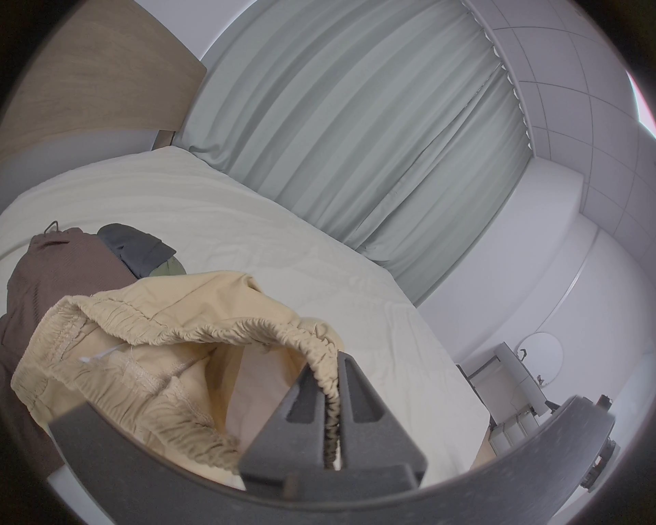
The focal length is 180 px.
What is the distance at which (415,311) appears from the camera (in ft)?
4.061

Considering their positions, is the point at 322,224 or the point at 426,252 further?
the point at 426,252

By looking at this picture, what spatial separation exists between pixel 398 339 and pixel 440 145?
4.469 feet

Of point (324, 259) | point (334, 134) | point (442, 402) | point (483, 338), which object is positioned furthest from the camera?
point (483, 338)

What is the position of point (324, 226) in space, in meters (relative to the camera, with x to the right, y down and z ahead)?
(-0.026, -0.274, 1.308)

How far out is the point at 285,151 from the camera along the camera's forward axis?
93.0 centimetres

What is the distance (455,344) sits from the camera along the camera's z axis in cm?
163.5

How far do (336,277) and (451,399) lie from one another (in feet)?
2.378

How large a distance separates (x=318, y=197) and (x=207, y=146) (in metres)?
0.767

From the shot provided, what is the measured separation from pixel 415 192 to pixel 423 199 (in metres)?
0.096

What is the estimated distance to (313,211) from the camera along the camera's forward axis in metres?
1.220

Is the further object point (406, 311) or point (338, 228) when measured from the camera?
point (338, 228)

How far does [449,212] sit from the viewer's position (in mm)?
1424

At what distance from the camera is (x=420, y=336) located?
86.1 centimetres

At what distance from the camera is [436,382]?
55.1cm

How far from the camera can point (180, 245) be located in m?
0.327

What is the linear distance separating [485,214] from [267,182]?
2.183 m

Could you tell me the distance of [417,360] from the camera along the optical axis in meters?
0.605

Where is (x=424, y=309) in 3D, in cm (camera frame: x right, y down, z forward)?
(118.8, 57.0, 197.8)

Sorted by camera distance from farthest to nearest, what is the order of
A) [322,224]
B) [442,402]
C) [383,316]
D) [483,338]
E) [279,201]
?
[483,338], [322,224], [279,201], [383,316], [442,402]

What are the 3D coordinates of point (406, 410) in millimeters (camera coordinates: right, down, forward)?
(207, 390, 359)

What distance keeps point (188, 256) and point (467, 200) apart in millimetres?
2050

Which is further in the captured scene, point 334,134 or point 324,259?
point 334,134
